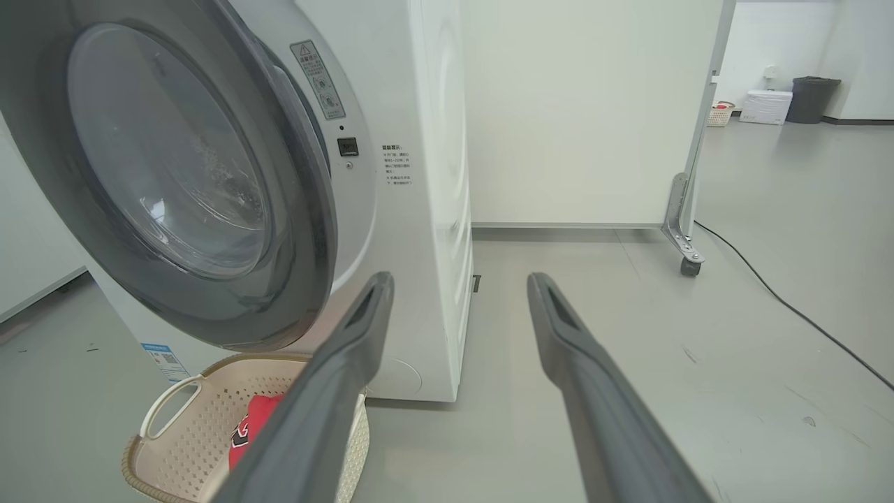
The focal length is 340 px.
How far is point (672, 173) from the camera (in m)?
0.897
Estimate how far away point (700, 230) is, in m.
1.071
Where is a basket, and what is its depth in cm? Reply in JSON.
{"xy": [175, 462], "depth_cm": 45.9}
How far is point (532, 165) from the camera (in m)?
0.946
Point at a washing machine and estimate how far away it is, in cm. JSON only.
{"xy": [271, 182], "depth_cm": 30.5}
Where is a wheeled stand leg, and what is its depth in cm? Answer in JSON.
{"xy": [690, 266], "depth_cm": 85.3}
